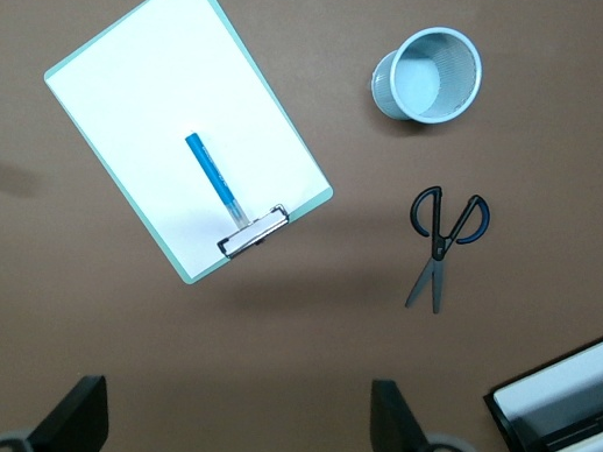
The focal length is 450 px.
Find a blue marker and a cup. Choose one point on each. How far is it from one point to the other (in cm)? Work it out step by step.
Blue marker: pixel (201, 154), depth ≈ 53.5 cm
Cup: pixel (426, 82), depth ≈ 52.5 cm
Difference across the image ≈ 27.7 cm
Depth difference = 53.5 − 52.5 = 1.0 cm
Total distance = √(difference across the image² + depth difference²) = √(27.7² + 1.0²) = 27.7 cm
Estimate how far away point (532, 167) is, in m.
0.55
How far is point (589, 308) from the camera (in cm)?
58.4
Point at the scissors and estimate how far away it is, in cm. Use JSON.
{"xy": [439, 242], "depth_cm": 56.6}
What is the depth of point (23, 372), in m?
0.61
